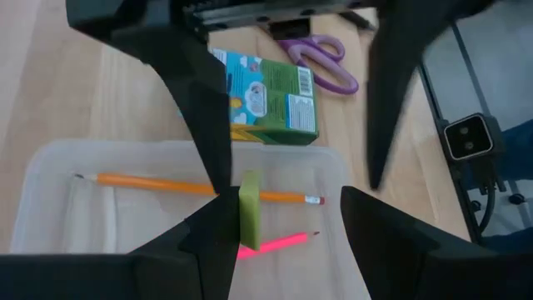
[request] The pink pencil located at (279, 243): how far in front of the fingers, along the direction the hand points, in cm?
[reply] ~7.6 cm.
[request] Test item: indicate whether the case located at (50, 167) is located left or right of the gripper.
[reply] Left.
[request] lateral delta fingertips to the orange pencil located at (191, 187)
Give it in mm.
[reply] 69 mm left.
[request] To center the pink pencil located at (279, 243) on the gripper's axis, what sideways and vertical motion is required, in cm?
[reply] 0.2 cm left, then 8.3 cm down.
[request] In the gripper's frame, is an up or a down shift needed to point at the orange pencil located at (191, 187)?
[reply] Down.
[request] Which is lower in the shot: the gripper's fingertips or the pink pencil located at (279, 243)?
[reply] The pink pencil located at (279, 243).
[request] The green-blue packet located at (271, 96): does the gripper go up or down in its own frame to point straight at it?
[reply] Up.
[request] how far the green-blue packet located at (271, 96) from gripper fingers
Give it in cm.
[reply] ~13.9 cm.
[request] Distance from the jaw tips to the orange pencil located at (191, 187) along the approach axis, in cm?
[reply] ~8.7 cm.
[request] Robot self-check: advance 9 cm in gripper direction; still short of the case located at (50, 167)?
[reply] No.
